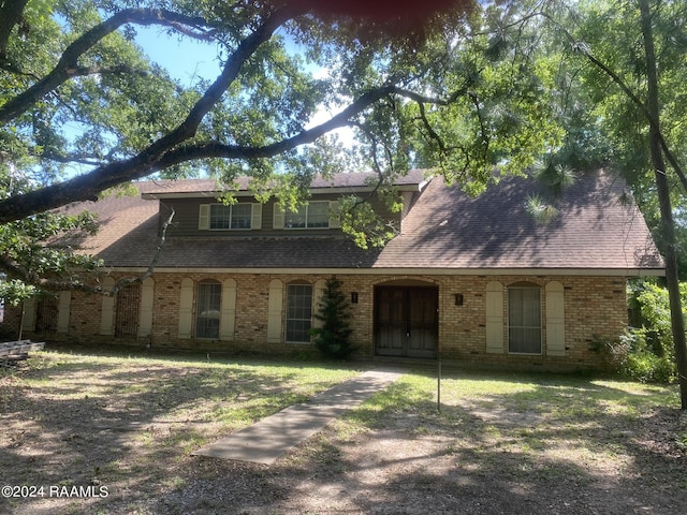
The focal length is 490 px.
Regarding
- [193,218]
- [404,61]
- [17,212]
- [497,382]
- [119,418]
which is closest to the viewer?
[17,212]

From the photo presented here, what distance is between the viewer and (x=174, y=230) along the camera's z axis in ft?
61.1

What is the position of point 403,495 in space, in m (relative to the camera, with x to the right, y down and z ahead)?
(0.56, 2.23, 4.59)

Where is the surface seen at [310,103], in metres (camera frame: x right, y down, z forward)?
(-0.74, -3.47, 11.02)

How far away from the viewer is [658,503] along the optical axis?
461 centimetres

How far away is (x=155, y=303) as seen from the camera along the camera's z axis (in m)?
17.3

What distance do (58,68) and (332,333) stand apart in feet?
31.9

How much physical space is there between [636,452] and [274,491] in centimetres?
467

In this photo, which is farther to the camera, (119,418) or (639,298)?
(639,298)

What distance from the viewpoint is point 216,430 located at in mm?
6578

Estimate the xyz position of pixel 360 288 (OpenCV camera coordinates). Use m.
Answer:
(0.52, 0.95, 15.17)

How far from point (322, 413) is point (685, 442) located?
16.5ft

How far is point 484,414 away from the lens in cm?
817

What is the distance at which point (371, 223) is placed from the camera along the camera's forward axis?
51.9 ft

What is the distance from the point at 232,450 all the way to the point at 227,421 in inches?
58.4

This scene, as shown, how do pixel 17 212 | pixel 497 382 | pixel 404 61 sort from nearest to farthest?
pixel 17 212
pixel 404 61
pixel 497 382

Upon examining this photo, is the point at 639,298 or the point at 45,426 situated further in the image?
the point at 639,298

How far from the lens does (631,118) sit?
8914mm

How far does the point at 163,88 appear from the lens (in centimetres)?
1395

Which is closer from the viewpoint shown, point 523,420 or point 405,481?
point 405,481

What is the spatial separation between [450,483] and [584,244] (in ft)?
34.9

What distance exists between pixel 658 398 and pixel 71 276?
46.9 ft

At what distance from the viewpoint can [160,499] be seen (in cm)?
435
